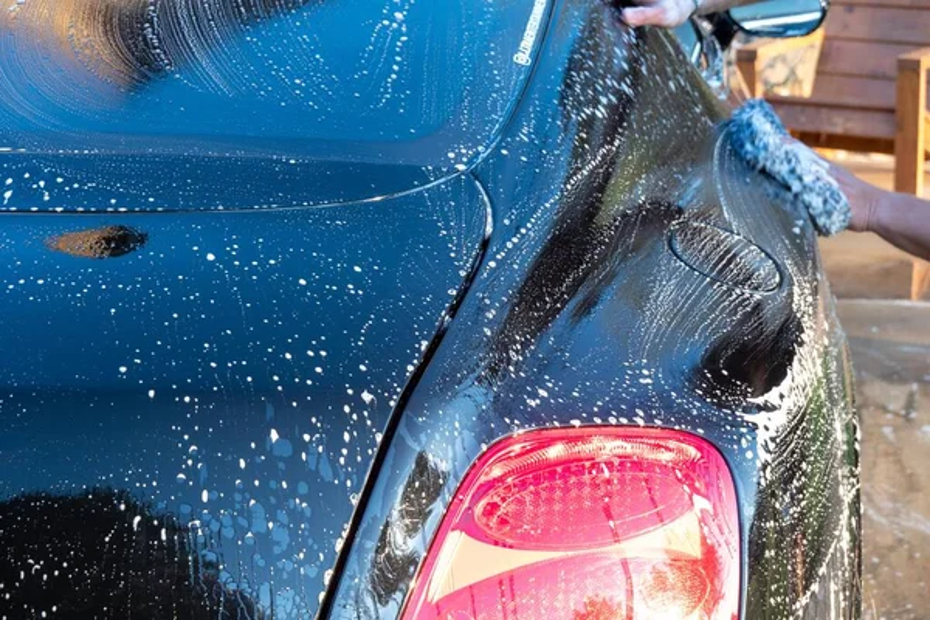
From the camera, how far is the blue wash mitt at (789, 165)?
2.56 m
